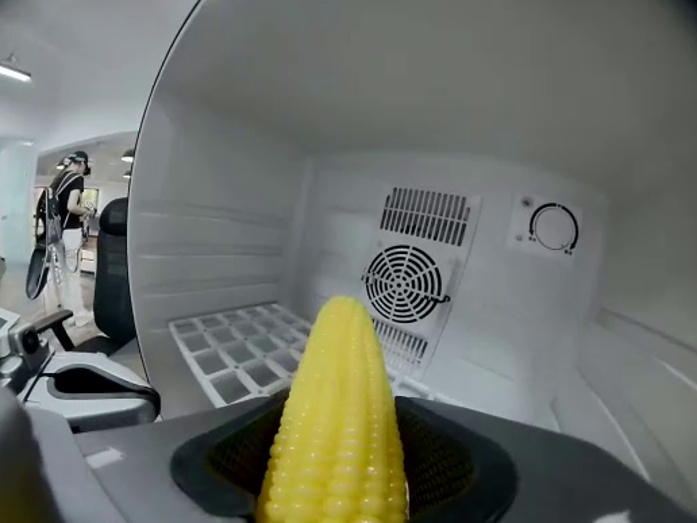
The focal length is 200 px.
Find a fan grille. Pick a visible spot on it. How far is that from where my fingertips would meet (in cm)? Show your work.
Where the fingertips would meet: at (329, 387), depth ≈ 10.7 cm
Fan grille: at (403, 283), depth ≈ 22.5 cm
Forward = object depth - fingertip depth = 22.5 - 10.7 = 11.8 cm
Right of the fingertips ≈ 7.6 cm
Down from the fingertips ≈ -6.3 cm
Distance = √(forward² + right² + down²) = √(11.8² + 7.6² + (-6.3)²) = 15.4 cm
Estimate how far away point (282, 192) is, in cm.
25.7
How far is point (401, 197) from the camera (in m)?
0.22
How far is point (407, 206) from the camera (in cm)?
21.4
